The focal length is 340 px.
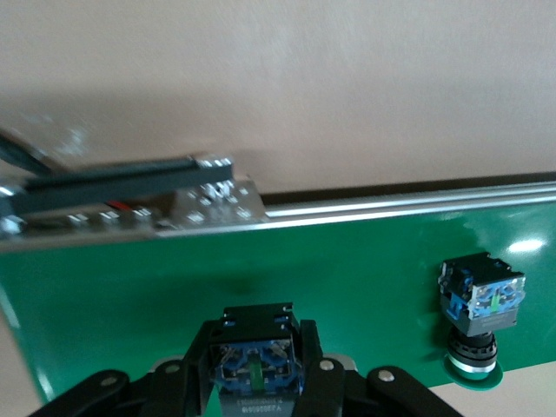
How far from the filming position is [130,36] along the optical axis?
185mm

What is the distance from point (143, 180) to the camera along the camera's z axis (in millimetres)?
170

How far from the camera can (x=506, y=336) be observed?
0.25 metres

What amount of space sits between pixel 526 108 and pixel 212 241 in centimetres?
26.0

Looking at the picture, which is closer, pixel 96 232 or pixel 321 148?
pixel 96 232

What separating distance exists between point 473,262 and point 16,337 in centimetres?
25.9

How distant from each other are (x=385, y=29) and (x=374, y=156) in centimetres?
8.3

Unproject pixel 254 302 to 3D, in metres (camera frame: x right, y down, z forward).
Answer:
(-0.014, 0.051, 0.190)

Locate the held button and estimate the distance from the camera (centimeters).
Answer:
(254, 363), 12.7 centimeters

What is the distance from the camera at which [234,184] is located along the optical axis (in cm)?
21.8

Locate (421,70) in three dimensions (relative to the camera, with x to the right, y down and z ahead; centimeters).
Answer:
(9.7, -9.7, 22.9)

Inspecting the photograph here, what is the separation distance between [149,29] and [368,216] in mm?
159

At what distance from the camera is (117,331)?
17.9 cm

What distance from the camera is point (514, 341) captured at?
25.5 centimetres

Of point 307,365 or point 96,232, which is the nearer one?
point 307,365

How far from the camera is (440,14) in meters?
0.22

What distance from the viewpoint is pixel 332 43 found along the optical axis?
21.0cm
